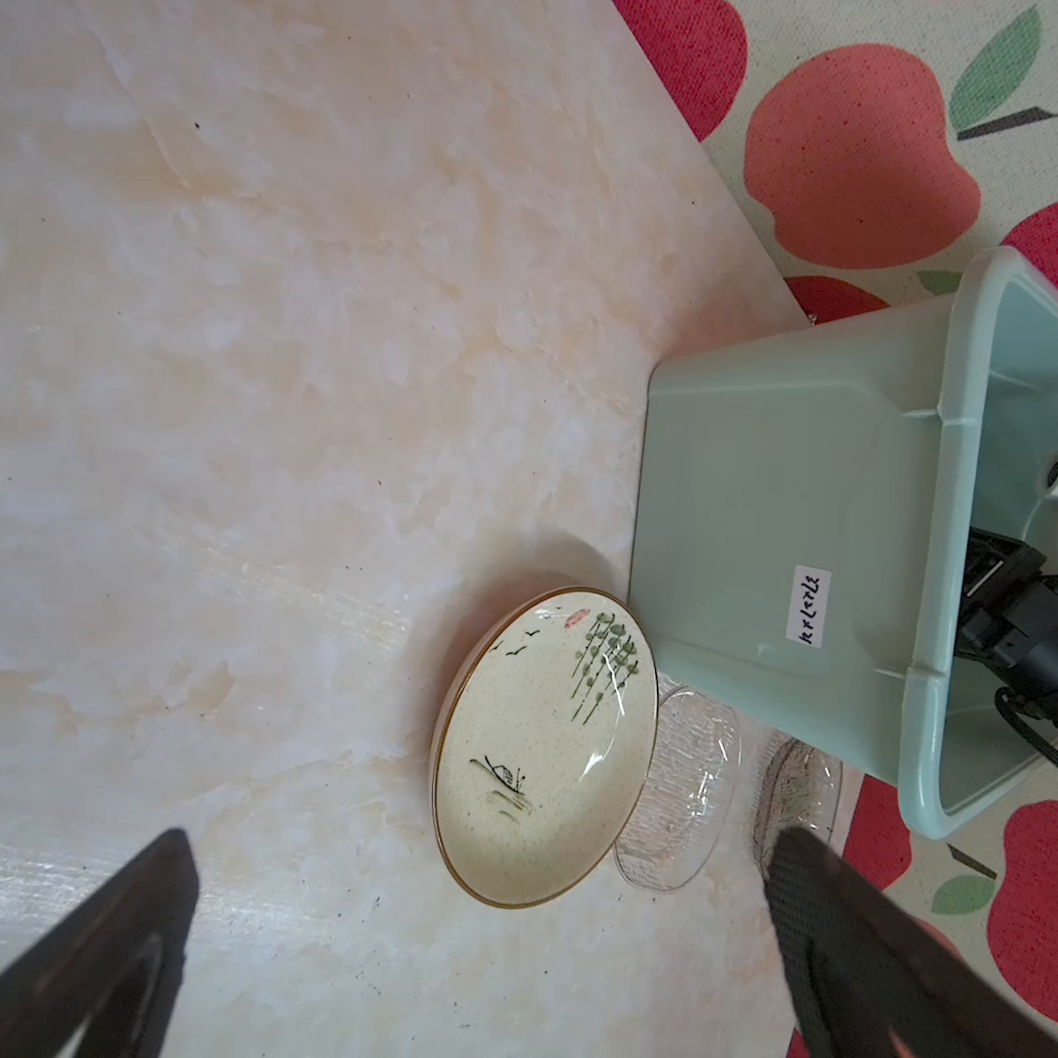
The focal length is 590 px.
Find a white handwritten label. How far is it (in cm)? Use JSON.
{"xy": [807, 619], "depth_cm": 31.1}
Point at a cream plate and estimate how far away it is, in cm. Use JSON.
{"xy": [547, 718], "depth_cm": 38.0}
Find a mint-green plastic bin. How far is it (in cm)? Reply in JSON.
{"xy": [836, 443], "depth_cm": 30.0}
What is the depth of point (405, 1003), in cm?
34.2
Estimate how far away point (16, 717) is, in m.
0.224
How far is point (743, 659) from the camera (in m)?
0.343
